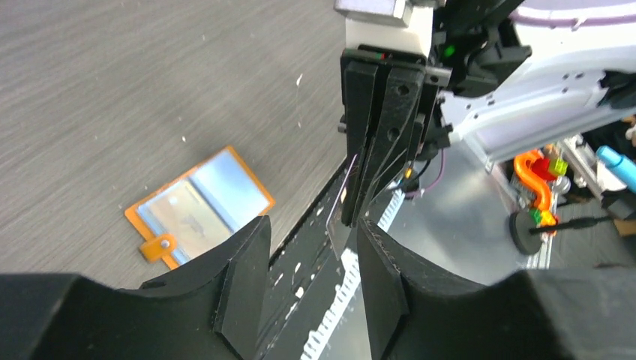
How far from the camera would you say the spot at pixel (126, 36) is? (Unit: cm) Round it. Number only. 42
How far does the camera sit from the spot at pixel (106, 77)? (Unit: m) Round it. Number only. 0.40
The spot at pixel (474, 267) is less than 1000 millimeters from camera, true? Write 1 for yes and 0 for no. 1
